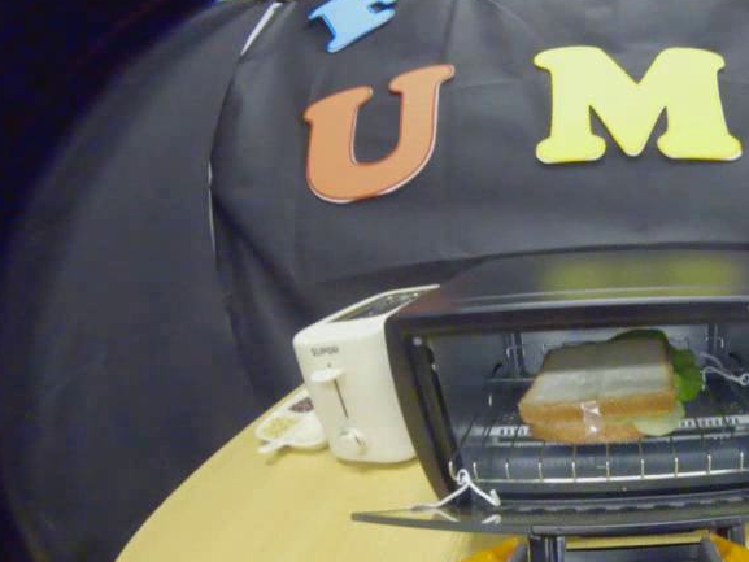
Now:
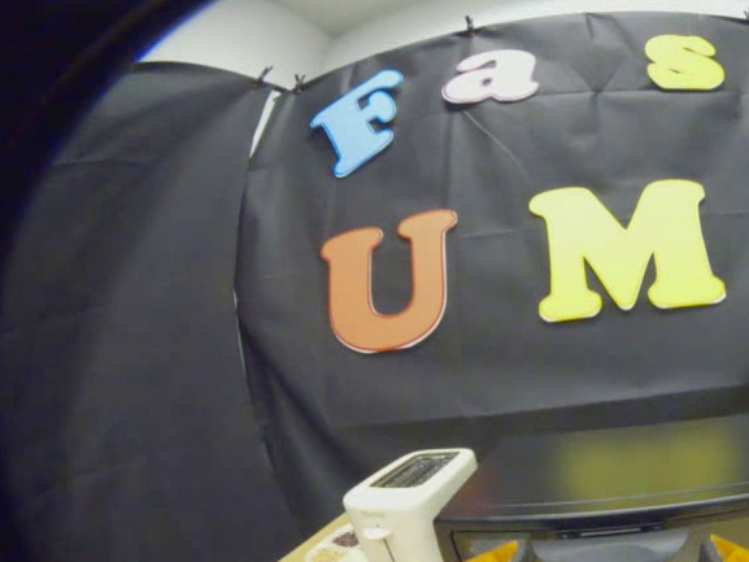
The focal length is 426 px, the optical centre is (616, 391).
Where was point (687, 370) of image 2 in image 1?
[694, 225]
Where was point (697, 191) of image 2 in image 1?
[717, 61]
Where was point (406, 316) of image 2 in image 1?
[389, 161]
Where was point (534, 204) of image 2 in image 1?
[539, 59]
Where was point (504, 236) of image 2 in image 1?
[504, 86]
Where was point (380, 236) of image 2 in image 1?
[369, 94]
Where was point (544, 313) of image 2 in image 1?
[541, 154]
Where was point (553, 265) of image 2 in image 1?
[555, 111]
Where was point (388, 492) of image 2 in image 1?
[345, 325]
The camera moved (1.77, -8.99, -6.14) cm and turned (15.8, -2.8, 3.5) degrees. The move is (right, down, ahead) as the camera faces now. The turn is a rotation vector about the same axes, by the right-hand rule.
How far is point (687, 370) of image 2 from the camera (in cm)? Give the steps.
In image 1: (694, 225)
Lens distortion: too large to triangulate
Depth by eye ~ 74.9 cm
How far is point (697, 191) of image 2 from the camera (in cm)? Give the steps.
In image 1: (717, 61)
Lens distortion: too large to triangulate
Depth by eye ~ 78.3 cm
